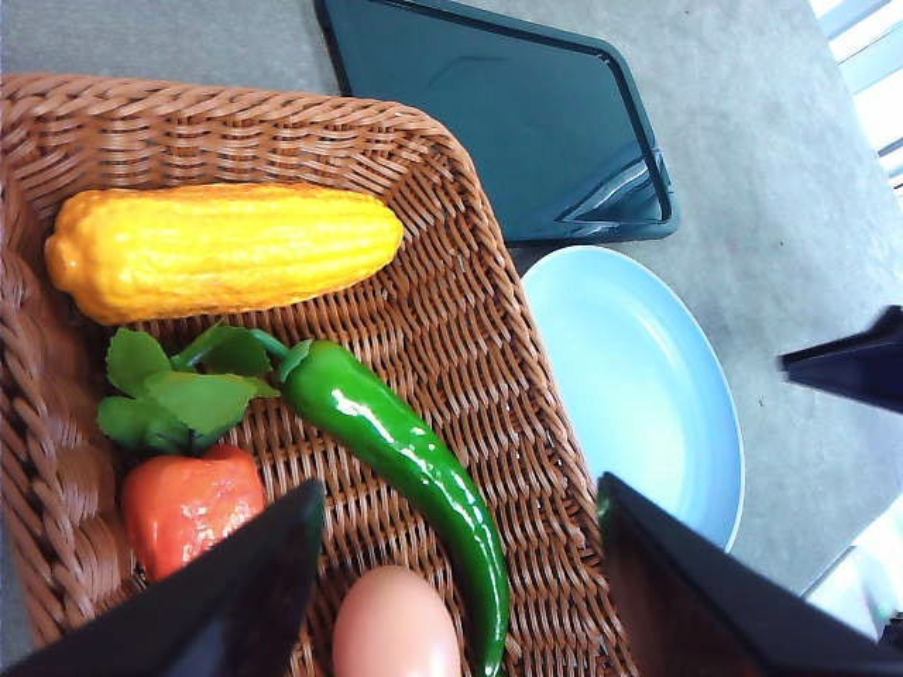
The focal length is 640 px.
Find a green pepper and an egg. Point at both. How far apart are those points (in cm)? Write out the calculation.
Green pepper: pixel (330, 388), depth ≈ 23.9 cm
Egg: pixel (392, 631), depth ≈ 22.0 cm
Difference across the image ≈ 8.5 cm
Depth difference = 23.9 − 22.0 = 1.9 cm
Straight-line distance = √(difference across the image² + depth difference²) = √(8.5² + 1.9²) = 8.7 cm
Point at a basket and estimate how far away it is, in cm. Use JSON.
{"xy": [440, 323], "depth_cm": 29.7}
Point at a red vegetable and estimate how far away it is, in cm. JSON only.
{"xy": [184, 504], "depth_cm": 19.1}
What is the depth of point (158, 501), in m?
0.189
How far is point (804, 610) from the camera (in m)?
0.078
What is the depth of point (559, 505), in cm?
27.7
